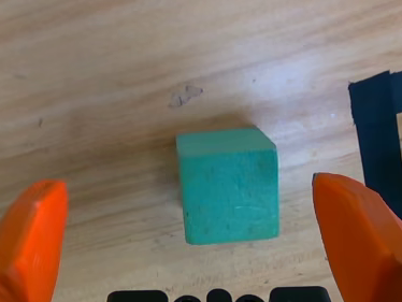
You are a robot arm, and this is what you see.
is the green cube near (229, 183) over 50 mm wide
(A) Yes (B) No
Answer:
B
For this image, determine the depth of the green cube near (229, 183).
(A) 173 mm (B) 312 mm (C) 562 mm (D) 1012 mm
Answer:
A
